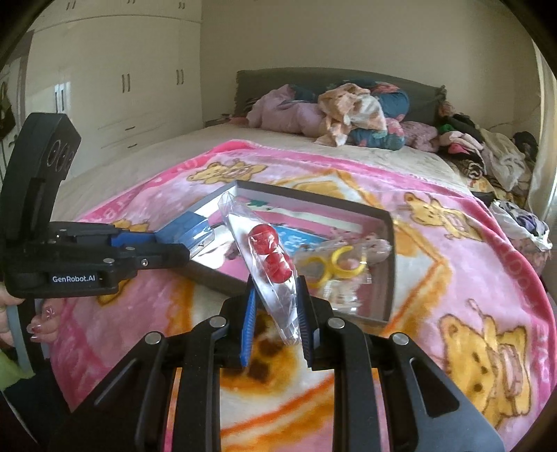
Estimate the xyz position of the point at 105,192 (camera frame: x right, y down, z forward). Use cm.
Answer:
(-58.6, -12.5, 54.9)

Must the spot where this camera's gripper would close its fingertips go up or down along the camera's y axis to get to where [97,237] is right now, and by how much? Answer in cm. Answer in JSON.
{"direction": "up", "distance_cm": 2.9}

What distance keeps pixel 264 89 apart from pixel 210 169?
1.816 meters

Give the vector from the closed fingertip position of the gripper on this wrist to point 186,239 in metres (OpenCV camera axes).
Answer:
(-0.074, -0.028, 0.032)

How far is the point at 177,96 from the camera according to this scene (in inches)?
83.06

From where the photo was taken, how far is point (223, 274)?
20.5cm

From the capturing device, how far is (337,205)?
0.363m

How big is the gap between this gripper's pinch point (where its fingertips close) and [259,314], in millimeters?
92

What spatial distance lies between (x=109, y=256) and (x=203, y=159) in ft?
2.098

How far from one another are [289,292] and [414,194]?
20.58 inches

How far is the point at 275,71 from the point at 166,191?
81.22 inches

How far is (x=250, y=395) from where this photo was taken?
13.8 centimetres

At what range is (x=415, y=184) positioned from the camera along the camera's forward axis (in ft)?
1.817

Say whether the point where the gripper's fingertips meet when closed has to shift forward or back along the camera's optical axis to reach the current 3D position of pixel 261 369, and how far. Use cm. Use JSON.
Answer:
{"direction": "forward", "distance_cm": 2.9}

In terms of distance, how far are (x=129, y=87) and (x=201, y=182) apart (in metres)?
2.191

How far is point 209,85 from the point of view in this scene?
2.287 meters

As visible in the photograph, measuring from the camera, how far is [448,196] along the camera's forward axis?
1.566 ft

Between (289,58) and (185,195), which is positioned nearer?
(185,195)

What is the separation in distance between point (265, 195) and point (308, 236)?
13.7cm

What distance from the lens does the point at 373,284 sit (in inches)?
9.47

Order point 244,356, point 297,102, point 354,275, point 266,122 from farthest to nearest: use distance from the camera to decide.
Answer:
point 266,122 > point 297,102 > point 354,275 > point 244,356

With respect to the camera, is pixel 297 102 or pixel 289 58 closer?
pixel 297 102

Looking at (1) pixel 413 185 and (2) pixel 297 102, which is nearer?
(1) pixel 413 185

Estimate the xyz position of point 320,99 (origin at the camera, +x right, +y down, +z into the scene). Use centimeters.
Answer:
(26.6, -77.7, 110.2)

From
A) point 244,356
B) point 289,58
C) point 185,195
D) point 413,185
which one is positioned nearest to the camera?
point 244,356

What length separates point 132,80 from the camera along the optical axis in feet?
4.856

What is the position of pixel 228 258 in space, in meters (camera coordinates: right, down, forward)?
(-0.064, 0.040, 0.280)
